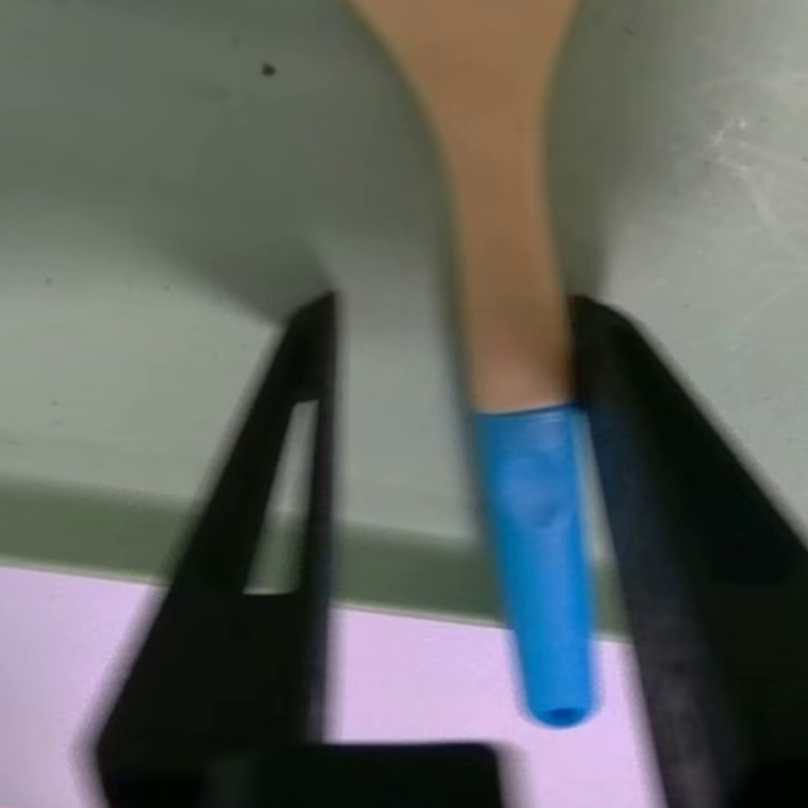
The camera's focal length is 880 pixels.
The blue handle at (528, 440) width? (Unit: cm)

1.4 centimetres

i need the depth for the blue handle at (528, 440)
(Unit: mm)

124 millimetres

